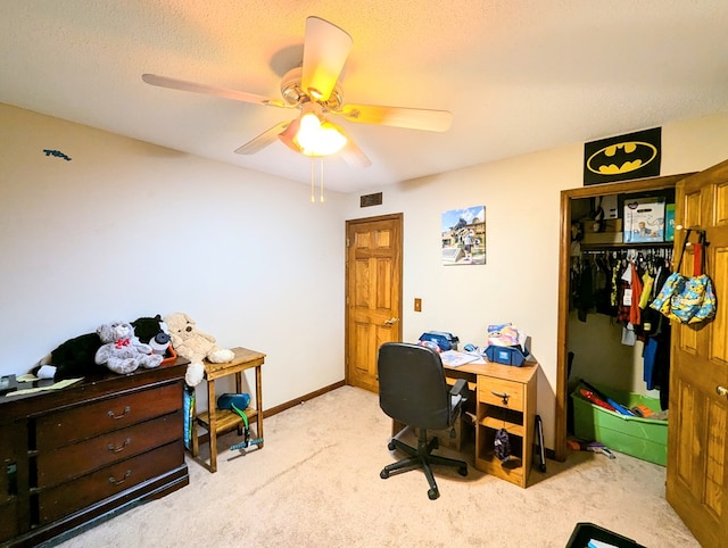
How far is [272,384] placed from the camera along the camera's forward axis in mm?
3152

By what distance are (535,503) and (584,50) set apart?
8.06 ft

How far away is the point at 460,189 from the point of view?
290cm

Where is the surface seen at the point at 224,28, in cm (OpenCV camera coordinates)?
(-54, -94, 120)

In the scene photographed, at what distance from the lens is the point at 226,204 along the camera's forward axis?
9.15 feet

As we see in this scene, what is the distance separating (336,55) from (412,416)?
197 cm

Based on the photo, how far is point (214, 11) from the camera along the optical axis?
1.12 meters

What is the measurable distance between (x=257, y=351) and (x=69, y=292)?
139cm

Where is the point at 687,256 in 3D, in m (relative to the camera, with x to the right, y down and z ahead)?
(1.88, -0.10, 1.81)

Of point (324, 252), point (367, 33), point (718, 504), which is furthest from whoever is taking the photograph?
point (324, 252)

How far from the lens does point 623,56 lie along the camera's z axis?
1340mm

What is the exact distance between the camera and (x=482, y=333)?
2799 millimetres

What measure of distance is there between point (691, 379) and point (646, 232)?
124 cm

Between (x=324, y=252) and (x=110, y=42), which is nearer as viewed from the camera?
(x=110, y=42)

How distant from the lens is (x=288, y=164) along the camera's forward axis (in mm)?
2785

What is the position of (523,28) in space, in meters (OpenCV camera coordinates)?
(0.61, -0.93, 1.19)

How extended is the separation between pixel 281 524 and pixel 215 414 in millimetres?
919

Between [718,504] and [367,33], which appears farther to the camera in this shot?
[718,504]

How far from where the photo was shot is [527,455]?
2.10 metres

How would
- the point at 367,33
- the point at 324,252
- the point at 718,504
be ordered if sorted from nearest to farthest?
the point at 367,33
the point at 718,504
the point at 324,252

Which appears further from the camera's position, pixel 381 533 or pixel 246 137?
pixel 246 137

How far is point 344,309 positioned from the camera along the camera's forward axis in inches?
154

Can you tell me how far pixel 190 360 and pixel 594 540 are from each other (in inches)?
93.1
